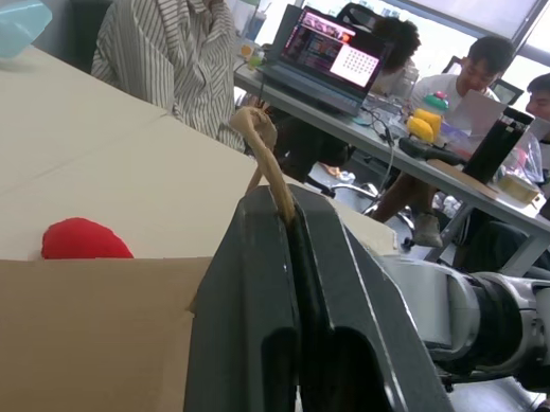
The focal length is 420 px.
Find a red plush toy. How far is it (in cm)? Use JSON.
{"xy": [74, 238], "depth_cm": 34.0}
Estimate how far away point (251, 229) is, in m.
0.07
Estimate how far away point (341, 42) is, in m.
1.33
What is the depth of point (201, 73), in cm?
102.2
